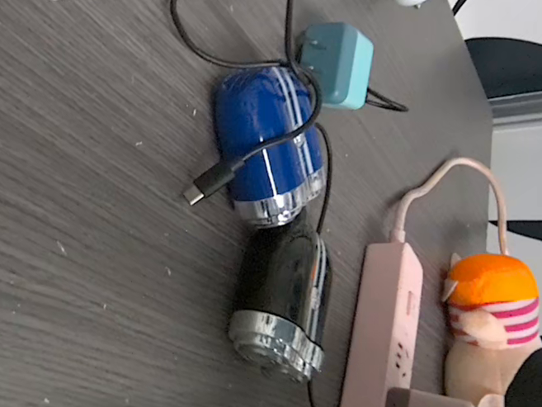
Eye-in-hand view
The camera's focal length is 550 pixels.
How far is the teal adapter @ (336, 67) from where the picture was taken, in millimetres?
The camera is 349 millimetres from the teal adapter @ (336, 67).
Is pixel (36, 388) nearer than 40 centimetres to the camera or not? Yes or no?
yes
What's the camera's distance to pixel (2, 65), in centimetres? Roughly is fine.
Pixel (2, 65) sits about 16 centimetres away.
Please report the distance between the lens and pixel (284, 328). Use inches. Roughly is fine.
That's 10 inches.
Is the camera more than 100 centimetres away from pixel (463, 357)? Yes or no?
no
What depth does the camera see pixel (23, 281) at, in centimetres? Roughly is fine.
Around 17 centimetres.
